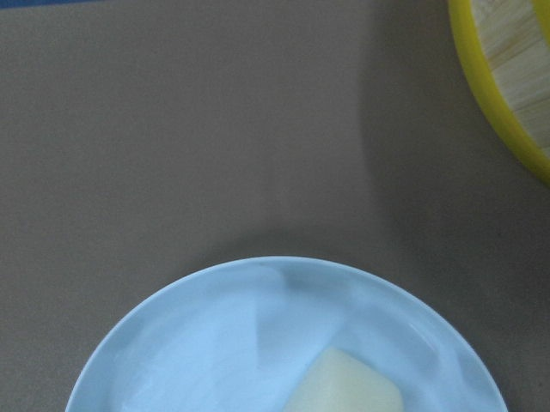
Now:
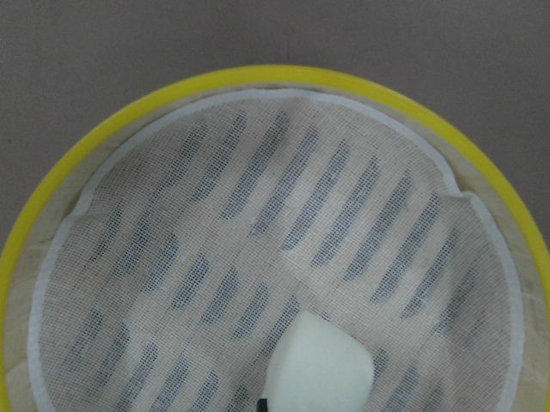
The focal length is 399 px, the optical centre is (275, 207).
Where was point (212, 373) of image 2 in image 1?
out of view
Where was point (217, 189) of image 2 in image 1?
out of view
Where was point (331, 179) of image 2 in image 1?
out of view
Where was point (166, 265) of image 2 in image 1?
out of view
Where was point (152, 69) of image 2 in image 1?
out of view
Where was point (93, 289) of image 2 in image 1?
out of view
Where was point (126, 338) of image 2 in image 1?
out of view
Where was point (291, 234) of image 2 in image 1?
out of view
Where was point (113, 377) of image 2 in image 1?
out of view
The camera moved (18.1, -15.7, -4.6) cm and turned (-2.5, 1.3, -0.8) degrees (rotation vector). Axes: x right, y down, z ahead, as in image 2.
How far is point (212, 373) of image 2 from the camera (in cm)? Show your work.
Match in image 1: out of view, so can't triangulate
Depth ~ 18.9 cm
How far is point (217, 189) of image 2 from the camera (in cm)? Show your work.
Match in image 1: out of view, so can't triangulate
Depth ~ 18.1 cm
